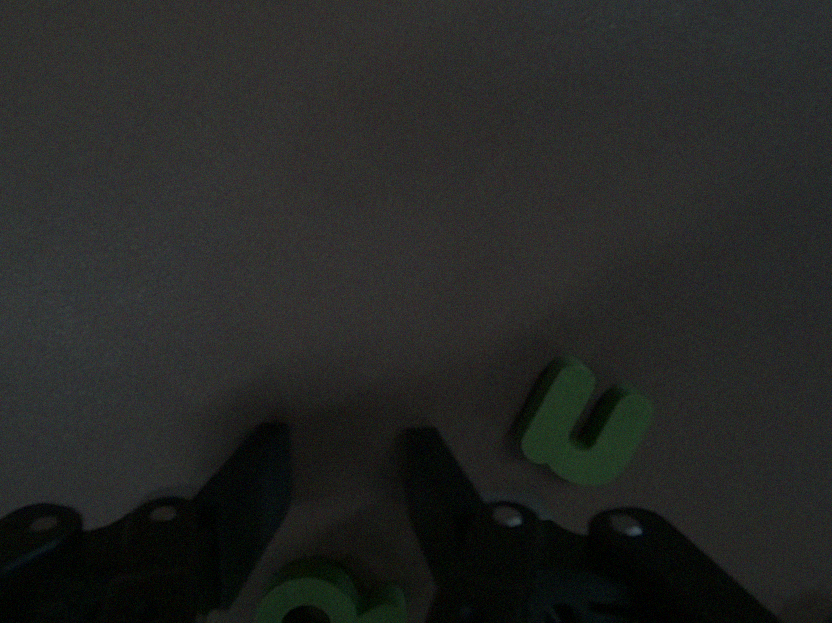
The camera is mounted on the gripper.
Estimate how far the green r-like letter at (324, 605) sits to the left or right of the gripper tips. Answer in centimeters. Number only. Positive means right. -0.4
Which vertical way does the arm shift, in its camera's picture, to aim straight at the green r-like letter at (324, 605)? down
